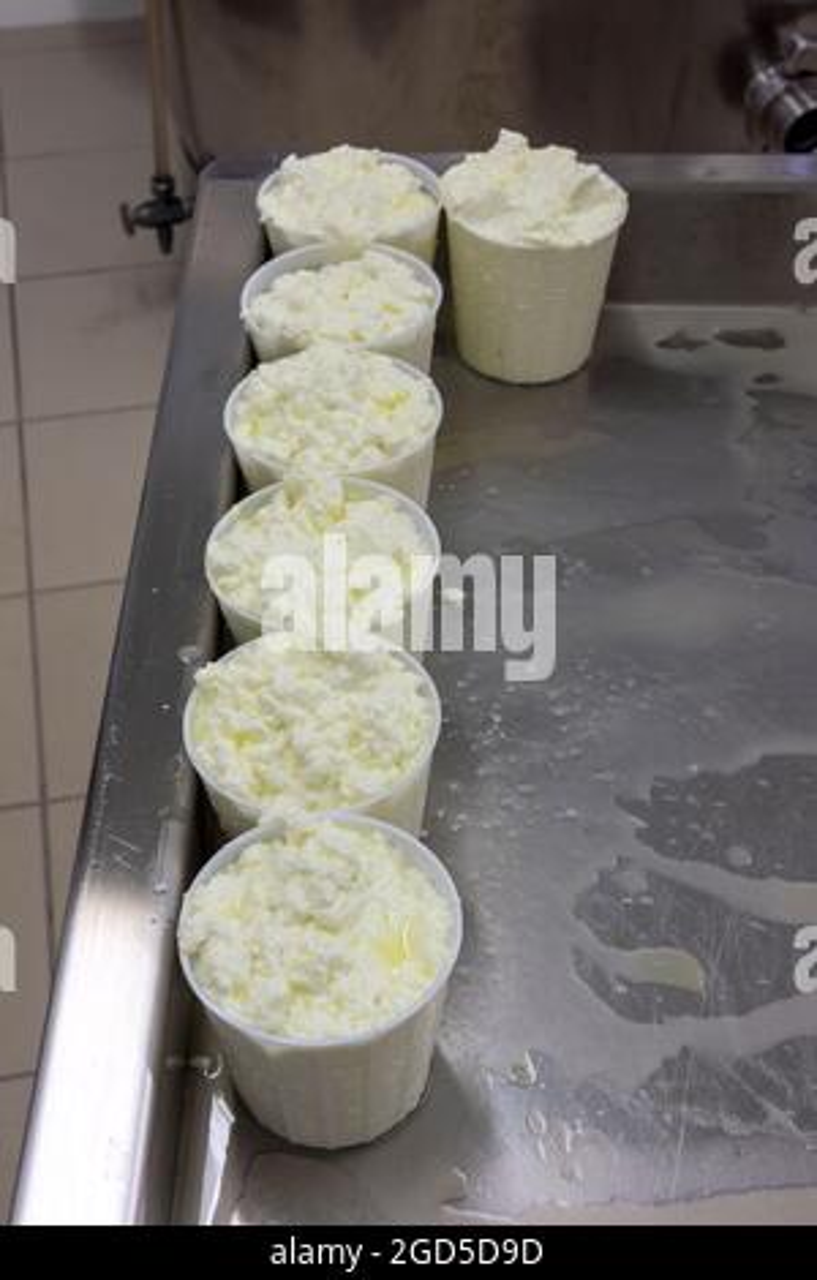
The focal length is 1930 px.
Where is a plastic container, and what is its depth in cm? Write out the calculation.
Position in the image: (339, 1066)
Edge pixels: (303, 1145), (404, 832)
Size in the image = sqrt((404 - 303)^2 + (1145 - 832)^2) = 329 px
Actual size ≈ 16.2 cm
Depth = focal length * actual size / size in the image = 1930 * 16.2 / 329 = 95.0 cm
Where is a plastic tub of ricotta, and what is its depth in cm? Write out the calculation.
Position in the image: (325, 973)
Edge pixels: (314, 823), (336, 1147)
Size in the image = sqrt((336 - 314)^2 + (1147 - 823)^2) = 325 px
Actual size ≈ 15.8 cm
Depth = focal length * actual size / size in the image = 1930 * 15.8 / 325 = 93.8 cm
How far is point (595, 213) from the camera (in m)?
1.359
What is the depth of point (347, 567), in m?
1.109
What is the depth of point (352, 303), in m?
1.289
